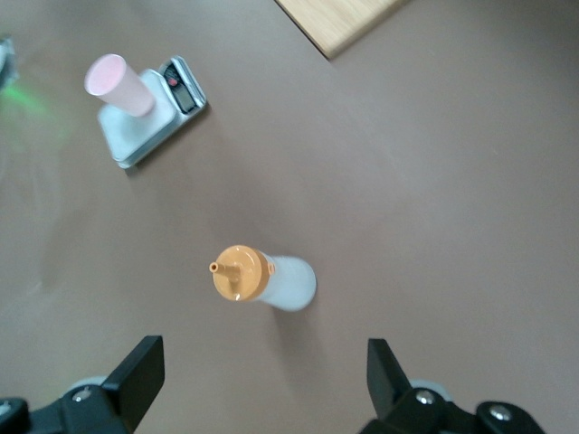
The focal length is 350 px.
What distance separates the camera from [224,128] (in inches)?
23.50

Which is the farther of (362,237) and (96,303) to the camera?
(96,303)

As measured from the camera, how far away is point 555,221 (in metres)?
0.387

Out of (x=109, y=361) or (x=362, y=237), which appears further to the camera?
(x=109, y=361)

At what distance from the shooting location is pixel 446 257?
1.370 ft

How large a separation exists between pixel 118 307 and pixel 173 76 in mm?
426

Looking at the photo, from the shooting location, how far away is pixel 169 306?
1.771 ft

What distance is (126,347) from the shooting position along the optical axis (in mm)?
548

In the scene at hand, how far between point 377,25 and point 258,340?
19.86 inches

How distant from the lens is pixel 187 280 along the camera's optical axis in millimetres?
541

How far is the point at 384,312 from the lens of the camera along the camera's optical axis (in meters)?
0.426

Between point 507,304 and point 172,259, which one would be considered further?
point 172,259

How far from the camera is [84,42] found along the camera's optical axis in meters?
0.831

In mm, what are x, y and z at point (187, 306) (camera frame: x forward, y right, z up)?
(528, -157, -134)

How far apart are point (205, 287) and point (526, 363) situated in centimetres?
41.1

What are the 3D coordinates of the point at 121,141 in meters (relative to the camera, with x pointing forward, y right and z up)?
(0.629, -0.307, 0.139)

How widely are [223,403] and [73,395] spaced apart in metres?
0.413

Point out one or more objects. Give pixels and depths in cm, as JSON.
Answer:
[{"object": "bottle", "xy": [262, 279], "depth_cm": 32.7}, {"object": "cup", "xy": [118, 84], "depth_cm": 54.5}]
